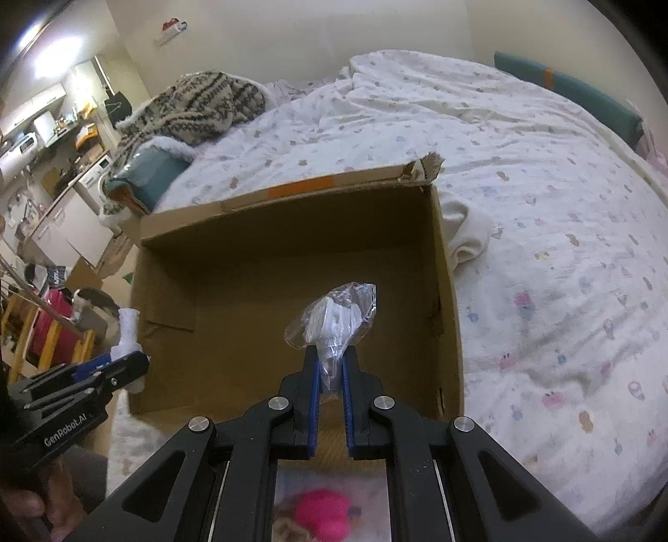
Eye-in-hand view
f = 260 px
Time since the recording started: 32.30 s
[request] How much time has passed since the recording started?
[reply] 32.30 s have passed since the recording started.
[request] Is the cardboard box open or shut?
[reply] open
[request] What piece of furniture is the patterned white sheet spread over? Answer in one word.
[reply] Bed
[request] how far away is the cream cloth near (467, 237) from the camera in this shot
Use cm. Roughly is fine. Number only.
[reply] 24
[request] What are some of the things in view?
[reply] cardboard box, clear plastic bag, patterned sheet, blanket, black gripper
